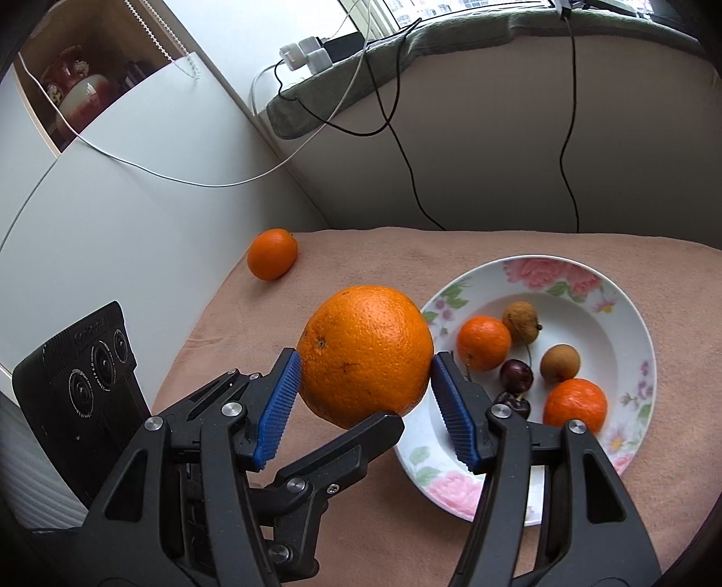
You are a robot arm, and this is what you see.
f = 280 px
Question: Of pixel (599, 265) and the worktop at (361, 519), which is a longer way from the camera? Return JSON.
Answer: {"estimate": "pixel (599, 265)"}

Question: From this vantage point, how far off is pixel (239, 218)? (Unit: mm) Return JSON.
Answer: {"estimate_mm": 459}

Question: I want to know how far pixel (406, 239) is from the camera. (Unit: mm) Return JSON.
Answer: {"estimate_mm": 297}

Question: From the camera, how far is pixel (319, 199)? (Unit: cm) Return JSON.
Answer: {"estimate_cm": 56.6}

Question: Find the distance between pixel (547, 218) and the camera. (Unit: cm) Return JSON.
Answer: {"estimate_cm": 33.2}

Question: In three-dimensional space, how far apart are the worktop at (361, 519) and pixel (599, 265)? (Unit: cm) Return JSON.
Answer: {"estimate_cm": 26.9}

